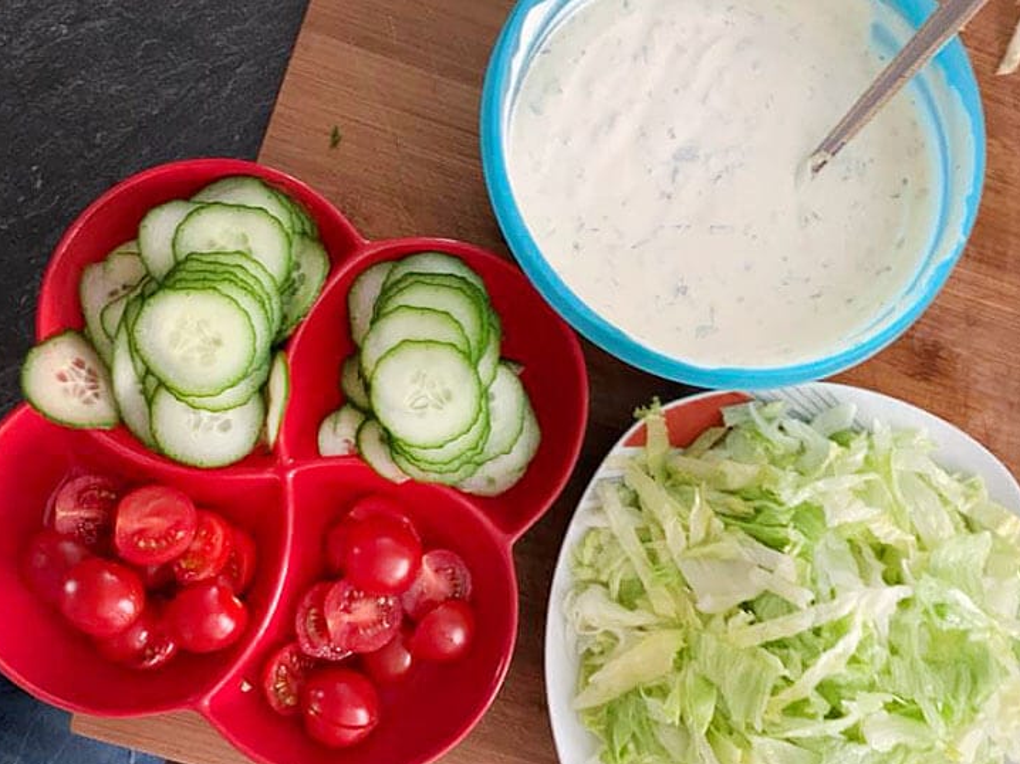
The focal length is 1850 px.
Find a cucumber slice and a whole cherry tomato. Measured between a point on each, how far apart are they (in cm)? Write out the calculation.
Cucumber slice: pixel (195, 340), depth ≈ 59.5 cm
Whole cherry tomato: pixel (101, 597), depth ≈ 63.9 cm
Difference in the image plane ≈ 9.5 cm
Depth difference = 63.9 - 59.5 = 4.4 cm
Total distance = √(difference in the image plane² + depth difference²) = √(9.5² + 4.4²) = 10.5 cm
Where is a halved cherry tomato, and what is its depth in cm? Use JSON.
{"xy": [154, 524], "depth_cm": 64.4}
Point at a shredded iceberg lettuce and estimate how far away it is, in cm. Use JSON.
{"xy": [804, 645], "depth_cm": 63.1}
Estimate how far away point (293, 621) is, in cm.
67.6
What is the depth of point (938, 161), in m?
0.644
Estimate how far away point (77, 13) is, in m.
0.834
